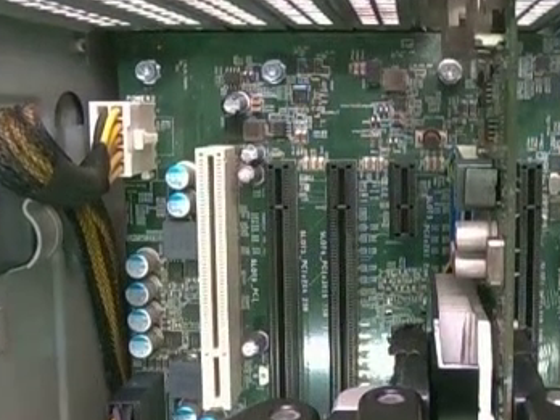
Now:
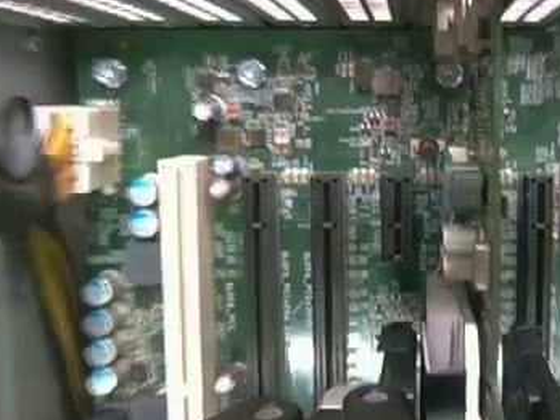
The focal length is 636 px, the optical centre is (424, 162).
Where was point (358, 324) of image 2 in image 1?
[368, 295]
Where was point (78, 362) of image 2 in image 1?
[119, 329]
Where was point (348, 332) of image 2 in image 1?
[360, 302]
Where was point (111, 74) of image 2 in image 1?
[148, 72]
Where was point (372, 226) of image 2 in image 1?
[381, 208]
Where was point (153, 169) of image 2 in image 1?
[188, 157]
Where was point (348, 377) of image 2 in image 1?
[359, 340]
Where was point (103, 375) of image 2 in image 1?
[141, 341]
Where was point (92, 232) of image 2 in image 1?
[130, 213]
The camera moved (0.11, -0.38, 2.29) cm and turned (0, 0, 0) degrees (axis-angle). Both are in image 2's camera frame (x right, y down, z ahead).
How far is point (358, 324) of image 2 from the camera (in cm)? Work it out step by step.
Match in image 1: (368, 295)
Lens distortion: small
Corrected for the turn = (368, 295) rotated by (0, 0, 0) degrees = (368, 295)
Disparity in y = 295 - 324 = -29 px
Pixels from centre = 295 - 162 = 133 px
Depth = (focal length × move down - pixels from centre × move ahead) / disparity = (636 × (-0.38) - 133 × 2.29) / (-29) = (-241.68 - 304.57) / (-29) = -546.25 / (-29) = 18.8 cm
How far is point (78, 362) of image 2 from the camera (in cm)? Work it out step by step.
Match in image 1: (119, 329)
Lens distortion: small
Corrected for the turn = (119, 329) rotated by (0, 0, 0) degrees = (119, 329)
Disparity in x = 119 - 78 = 41 px
Pixels from centre = 119 - 424 = -305 px
Depth = (focal length × move right - pixels from centre × move ahead) / disparity = (636 × 0.11 - (-305) × 2.29) / 41 = (69.96 - (-698.45)) / 41 = 768.41 / 41 = 18.7 cm
